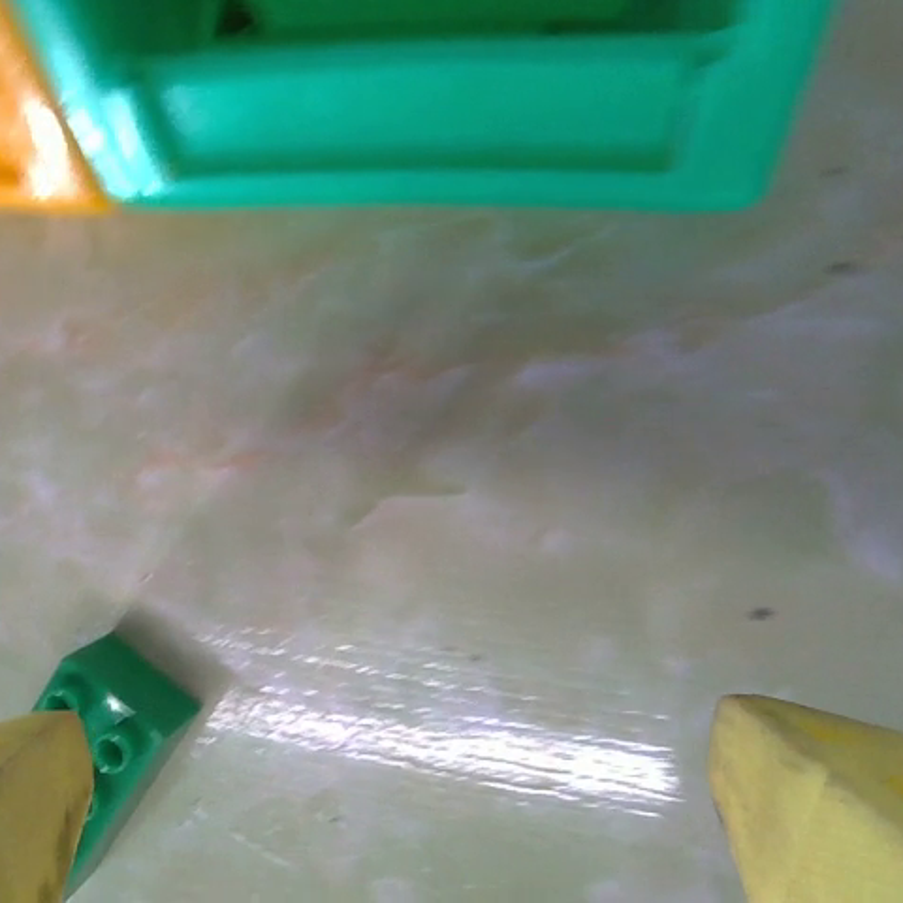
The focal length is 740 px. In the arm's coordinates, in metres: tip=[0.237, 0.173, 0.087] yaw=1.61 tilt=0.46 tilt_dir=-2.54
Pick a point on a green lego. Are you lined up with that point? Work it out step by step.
Green lego: pixel (134, 710)
Going straight down, the gripper lands at: (480, 595)
Gap right in the image ≈ -0.083 m
Gap up in the image ≈ -0.028 m
Image right, in the arm's axes = (cos(yaw), sin(yaw)) = (cos(1.61), sin(1.61)) = (-0.039, 0.999)
Image up, in the arm's axes = (-sin(yaw), cos(yaw)) = (-0.999, -0.039)
Move = gap right · image right + gap up · image up = -0.083 · (-0.039, 0.999) + (-0.028) · (-0.999, -0.039) = (0.031, -0.082) m
Target = tip + move = (0.237, 0.173) + (0.031, -0.082) = (0.268, 0.091) m
Distance to move = √(0.031² + (-0.082)²) = 0.088 m
Lined up (within 0.02 m)? 0.088 ≥ 0.02, so no
